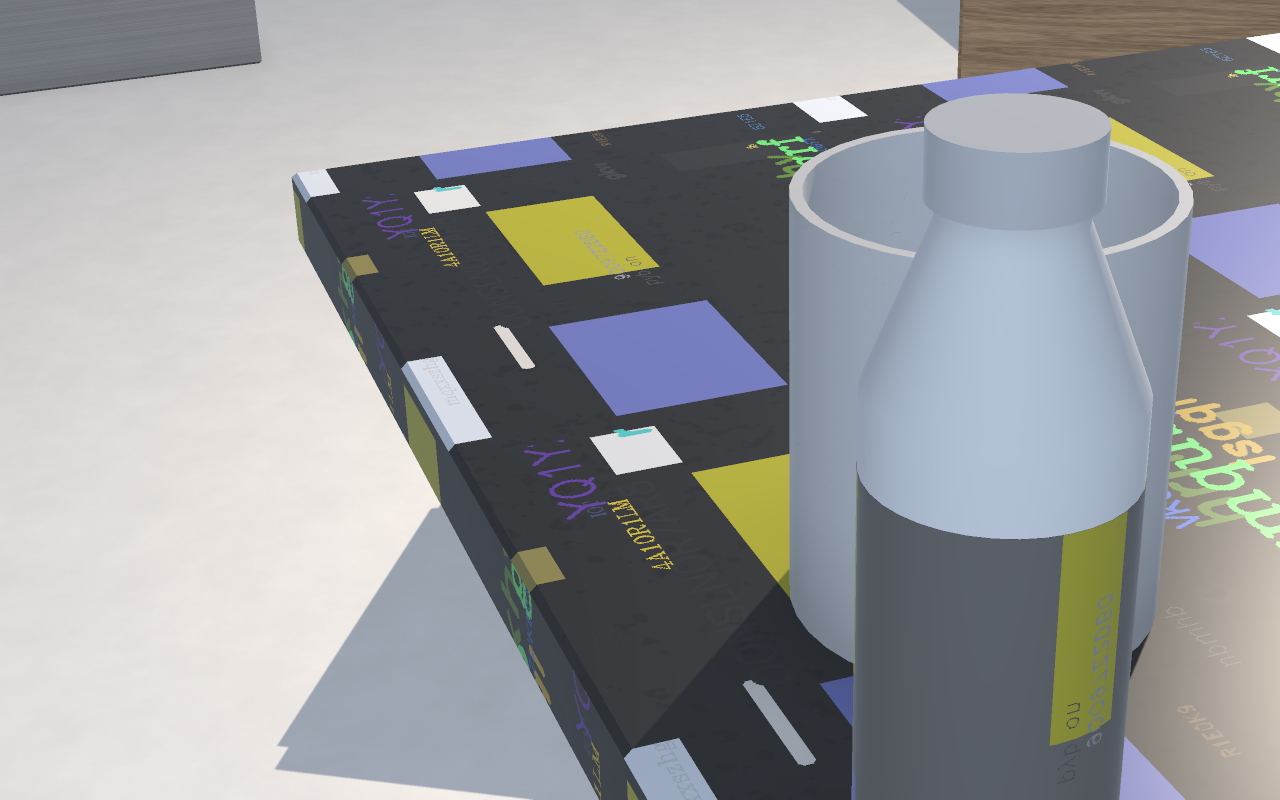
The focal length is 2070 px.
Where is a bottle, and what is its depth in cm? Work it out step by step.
Position in the image: (1000, 475)
Edges: (857, 444), (1147, 451)
Size in the image = sqrt((1147 - 857)^2 + (451 - 444)^2) = 290 px
Actual size: about 4.9 cm
Distance from the camera = focal length * actual size / size in the image = 2070 * 4.9 / 290 = 35.0 cm
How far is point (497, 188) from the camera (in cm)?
76.9
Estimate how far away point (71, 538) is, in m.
1.908
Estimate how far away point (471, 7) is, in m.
3.495
